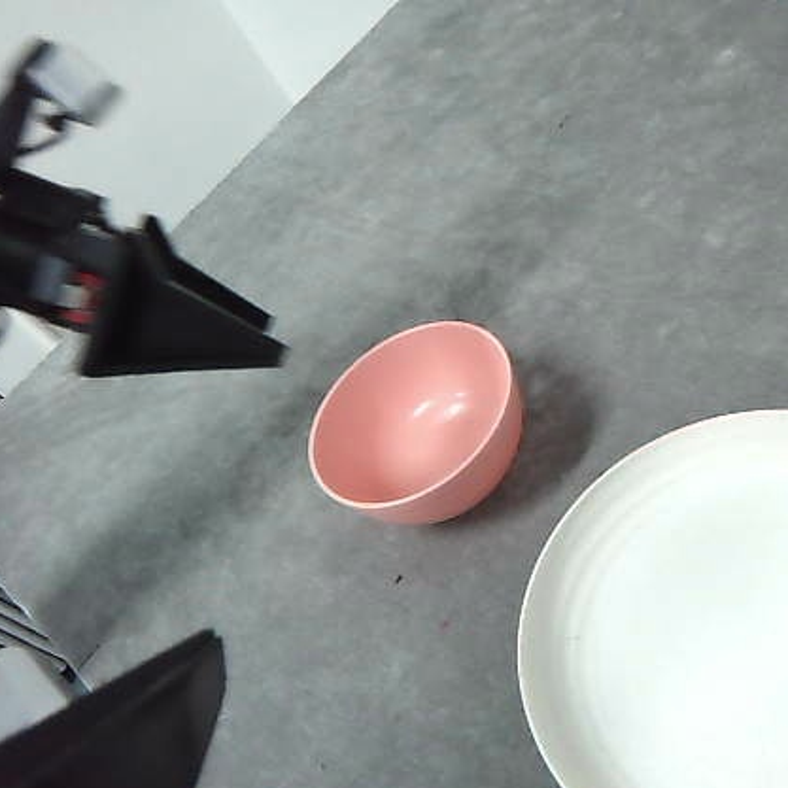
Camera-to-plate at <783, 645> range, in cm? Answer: roughly 35.2 cm
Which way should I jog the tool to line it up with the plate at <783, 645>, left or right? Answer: right
